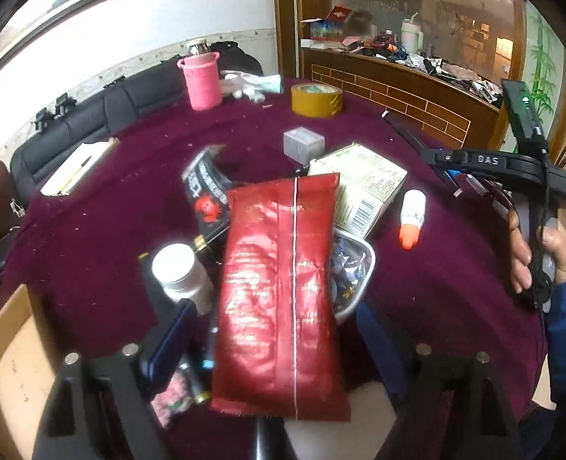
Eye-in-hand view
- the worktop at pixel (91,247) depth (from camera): 21 centimeters
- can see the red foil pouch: Y
